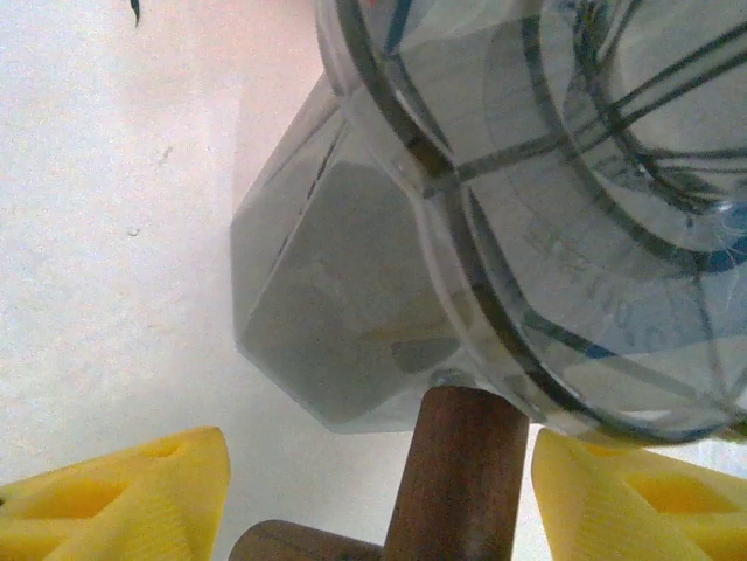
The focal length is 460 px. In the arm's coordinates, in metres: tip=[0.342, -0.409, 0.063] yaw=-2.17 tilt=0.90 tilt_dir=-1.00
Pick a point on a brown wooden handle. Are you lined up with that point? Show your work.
Brown wooden handle: at (461, 469)
Going straight down, the gripper lands at: (381, 450)
Gap right in the picture ≈ 0.002 m
Gap up in the picture ≈ -0.003 m
Picture right, in the arm's axes = (cos(yaw), sin(yaw)) = (cos(-2.17), sin(-2.17)) = (-0.564, -0.826)
Picture up, in the arm's axes = (-sin(yaw), cos(yaw)) = (0.826, -0.564)
Move = gap right × picture right + gap up × picture up = 0.002 × (-0.564, -0.826) + (-0.003) × (0.826, -0.564) = (-0.004, 0.000) m
Target = tip + move = (0.342, -0.409) + (-0.004, 0.000) = (0.338, -0.409) m
Length of the move = √((-0.004)² + 0.000²) = 0.004 m
Lined up (within 0.02 m)? 0.004 < 0.02, so yes
